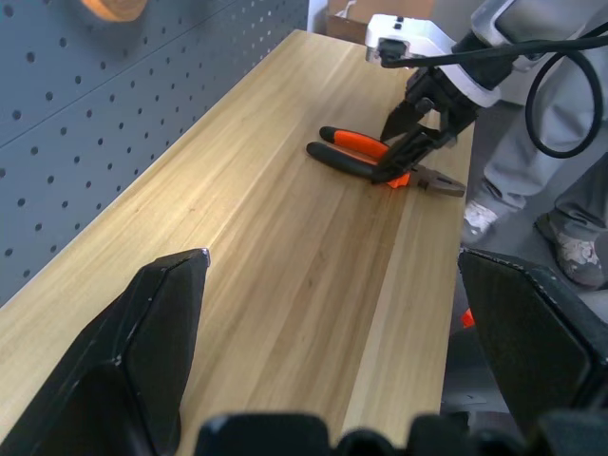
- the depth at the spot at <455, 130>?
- about 31.2 cm
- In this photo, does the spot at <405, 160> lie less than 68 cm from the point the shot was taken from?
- yes
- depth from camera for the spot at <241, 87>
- about 46.2 cm
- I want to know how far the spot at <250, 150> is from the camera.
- about 38.5 cm
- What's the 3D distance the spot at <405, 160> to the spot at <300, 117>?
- about 14.7 cm
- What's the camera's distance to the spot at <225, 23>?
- about 40.6 cm
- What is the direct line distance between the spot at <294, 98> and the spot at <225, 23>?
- about 11.1 cm
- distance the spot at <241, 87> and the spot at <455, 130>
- about 26.9 cm
